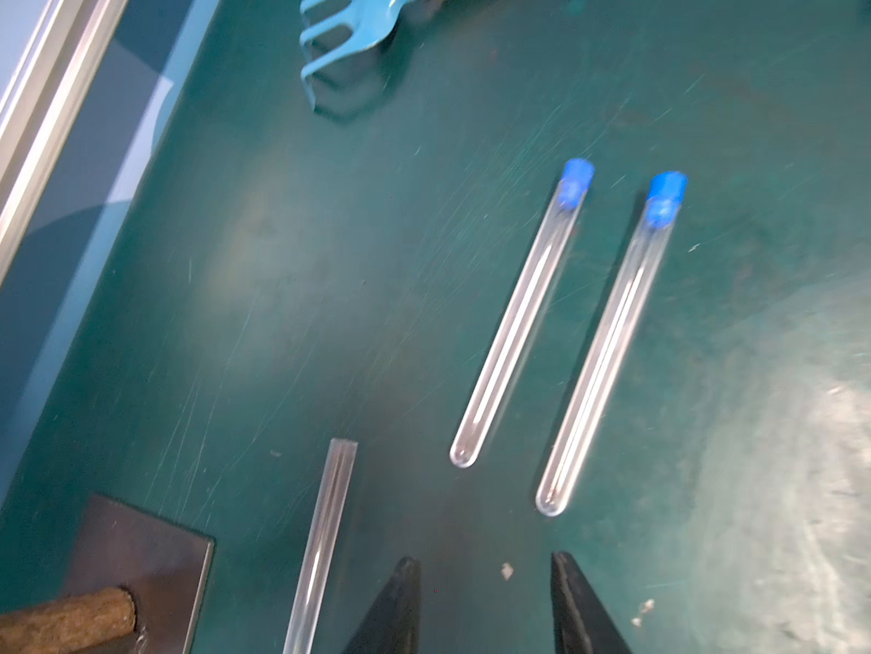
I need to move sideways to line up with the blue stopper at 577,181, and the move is 5.0 centimetres to the right.
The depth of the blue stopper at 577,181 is 19.3 centimetres.
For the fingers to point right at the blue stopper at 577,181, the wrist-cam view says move up.
